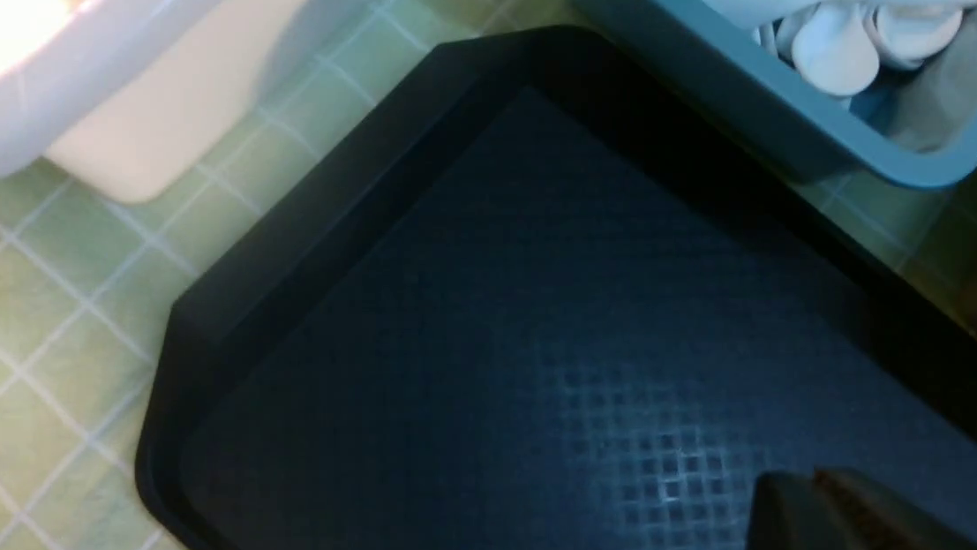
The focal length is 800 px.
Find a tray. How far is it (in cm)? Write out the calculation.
Location: (540, 326)
Edges: (169, 326), (957, 326)
Apparent size = 957 - 169 = 788 px
Actual size: about 36.3 cm
Depth = focal length * actual size / apparent size = 800 * 36.3 / 788 = 36.9 cm
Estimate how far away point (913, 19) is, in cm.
40.2
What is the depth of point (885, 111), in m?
0.414
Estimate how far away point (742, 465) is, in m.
0.374
